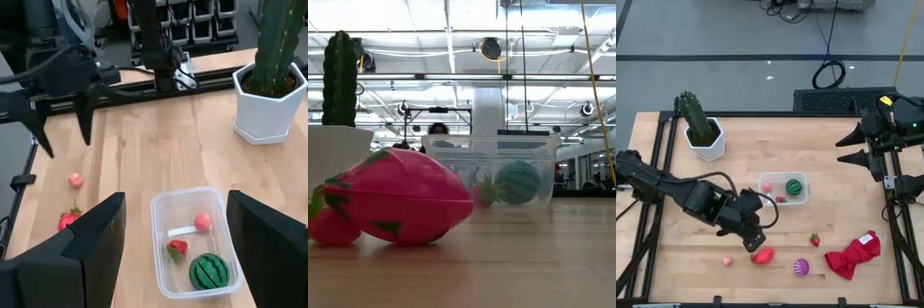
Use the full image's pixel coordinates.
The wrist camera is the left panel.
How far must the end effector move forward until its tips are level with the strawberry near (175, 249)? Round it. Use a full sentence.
The approach depth from the fingertips to the strawberry near (175, 249) is about 29cm.
